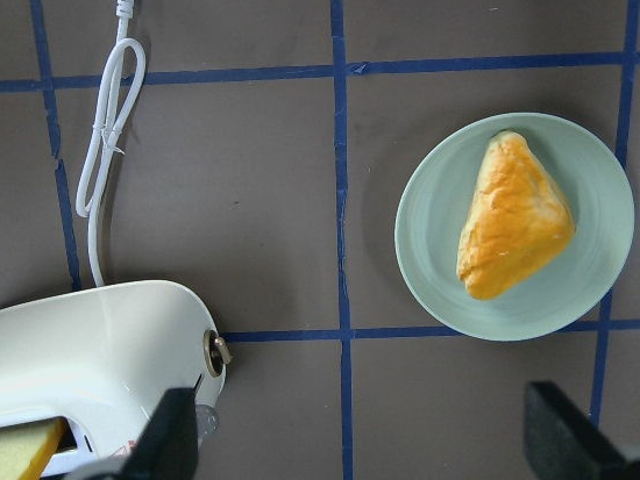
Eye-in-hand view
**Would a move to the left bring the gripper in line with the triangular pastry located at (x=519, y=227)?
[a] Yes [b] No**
[b] No

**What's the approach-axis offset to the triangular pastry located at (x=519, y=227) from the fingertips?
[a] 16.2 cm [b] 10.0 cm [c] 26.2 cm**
[c] 26.2 cm

